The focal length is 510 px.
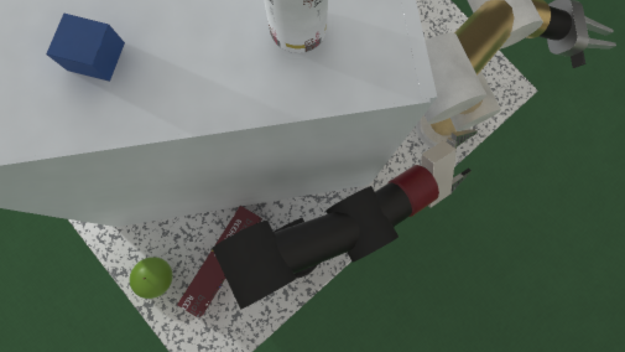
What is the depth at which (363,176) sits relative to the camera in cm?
87.7

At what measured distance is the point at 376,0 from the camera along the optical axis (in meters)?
0.478

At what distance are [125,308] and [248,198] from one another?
936 millimetres

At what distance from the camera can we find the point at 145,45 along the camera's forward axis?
47.0 cm

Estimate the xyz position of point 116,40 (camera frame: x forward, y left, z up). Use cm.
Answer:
(45.4, 17.0, 11.9)

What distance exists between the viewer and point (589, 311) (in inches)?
64.59

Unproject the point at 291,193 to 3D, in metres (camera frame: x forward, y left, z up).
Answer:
(0.945, 0.036, -0.031)

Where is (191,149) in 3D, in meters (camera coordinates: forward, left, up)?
(0.499, 0.115, 0.027)

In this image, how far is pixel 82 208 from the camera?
2.407 ft

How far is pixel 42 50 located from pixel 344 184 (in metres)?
0.565

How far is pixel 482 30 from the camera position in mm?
654

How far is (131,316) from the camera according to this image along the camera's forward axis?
1648 millimetres

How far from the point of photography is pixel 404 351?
162.7cm

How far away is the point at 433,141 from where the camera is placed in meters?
0.983
